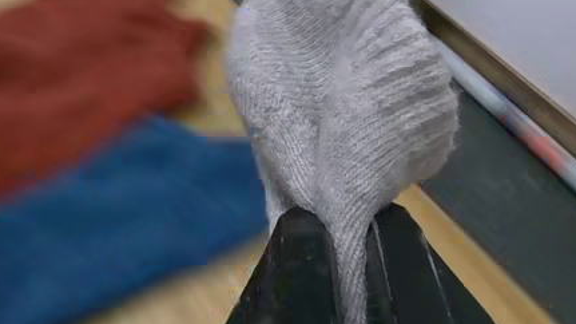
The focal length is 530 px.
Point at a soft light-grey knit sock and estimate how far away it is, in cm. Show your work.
Position in the image: (338, 76)
Edges: (268, 200), (452, 144)
Size in the image = √((452 − 268)² + (200 − 144)²) = 192 px
True size ≈ 3.4 cm
Depth = focal length × true size / size in the image = 530 × 3.4 / 192 = 9.4 cm
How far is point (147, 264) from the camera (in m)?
0.225
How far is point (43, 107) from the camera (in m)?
0.281
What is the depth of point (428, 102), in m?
0.085
